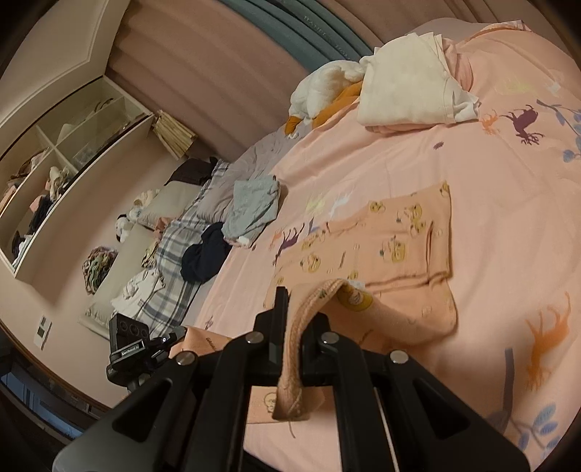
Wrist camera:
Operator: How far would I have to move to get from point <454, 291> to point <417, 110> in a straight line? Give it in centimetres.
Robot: Approx. 36.9cm
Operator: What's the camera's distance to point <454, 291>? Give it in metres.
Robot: Approx. 0.189m
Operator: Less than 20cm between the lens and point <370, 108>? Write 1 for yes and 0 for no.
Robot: 0
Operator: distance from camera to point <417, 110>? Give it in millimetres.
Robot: Approx. 352mm
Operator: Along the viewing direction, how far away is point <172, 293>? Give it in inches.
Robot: Approx. 35.1in
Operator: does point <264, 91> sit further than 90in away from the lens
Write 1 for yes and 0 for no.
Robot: 0
